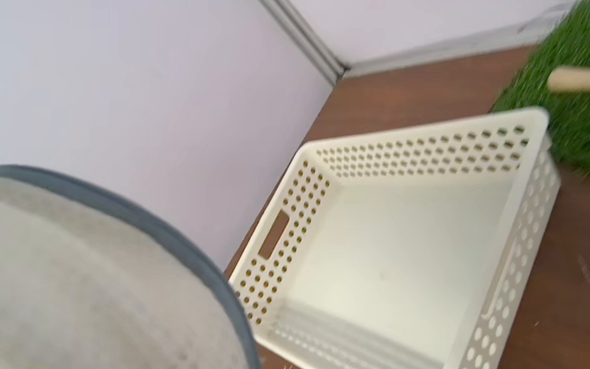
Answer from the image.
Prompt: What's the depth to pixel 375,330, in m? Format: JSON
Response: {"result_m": 0.425}

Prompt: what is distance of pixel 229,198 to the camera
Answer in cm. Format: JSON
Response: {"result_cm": 79.2}

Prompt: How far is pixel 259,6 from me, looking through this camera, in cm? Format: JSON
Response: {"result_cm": 80.1}

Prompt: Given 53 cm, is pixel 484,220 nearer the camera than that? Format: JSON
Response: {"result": true}

